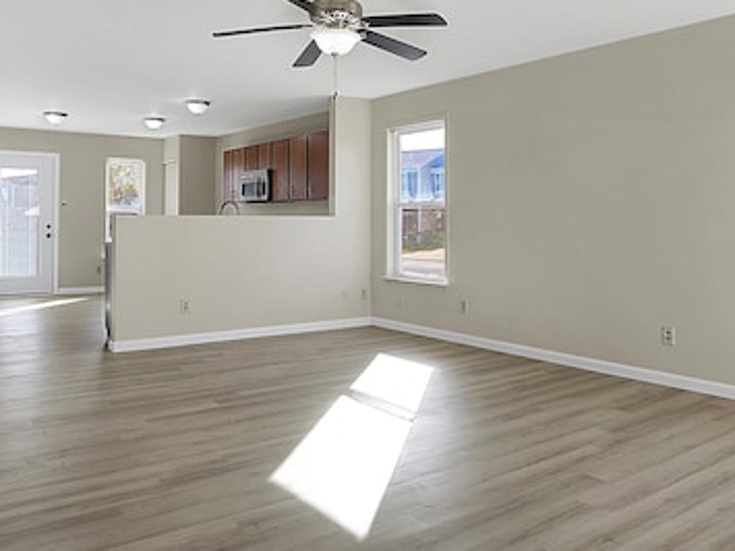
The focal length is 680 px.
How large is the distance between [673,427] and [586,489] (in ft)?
3.73

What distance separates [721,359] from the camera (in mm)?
4426

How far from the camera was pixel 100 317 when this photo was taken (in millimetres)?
8277

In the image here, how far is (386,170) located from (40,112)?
14.8ft

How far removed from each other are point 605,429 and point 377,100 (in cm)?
469

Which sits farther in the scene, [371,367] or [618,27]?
[371,367]

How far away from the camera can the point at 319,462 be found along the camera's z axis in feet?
11.1

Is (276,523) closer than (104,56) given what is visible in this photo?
Yes

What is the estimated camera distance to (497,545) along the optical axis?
98.7 inches

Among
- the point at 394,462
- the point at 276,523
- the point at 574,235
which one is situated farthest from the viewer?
the point at 574,235

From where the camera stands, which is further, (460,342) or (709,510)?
(460,342)

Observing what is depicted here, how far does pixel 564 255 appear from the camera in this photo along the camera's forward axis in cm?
545

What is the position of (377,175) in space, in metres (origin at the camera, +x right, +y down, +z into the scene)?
(0.12, -1.11, 7.45)

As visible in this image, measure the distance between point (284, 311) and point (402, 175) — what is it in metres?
1.89

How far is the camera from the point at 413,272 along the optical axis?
7223 millimetres

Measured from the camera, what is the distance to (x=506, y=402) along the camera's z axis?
4378 millimetres

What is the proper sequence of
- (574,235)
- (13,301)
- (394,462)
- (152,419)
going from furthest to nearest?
(13,301), (574,235), (152,419), (394,462)

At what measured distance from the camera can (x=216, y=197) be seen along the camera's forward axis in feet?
36.3

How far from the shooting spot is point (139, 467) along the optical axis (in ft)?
11.1

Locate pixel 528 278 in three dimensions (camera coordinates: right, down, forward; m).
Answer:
(1.38, 0.02, 5.77)

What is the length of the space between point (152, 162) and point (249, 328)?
548 cm

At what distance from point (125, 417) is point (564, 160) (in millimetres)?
3672

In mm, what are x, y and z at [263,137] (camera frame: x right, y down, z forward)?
(-1460, -1976, 9715)
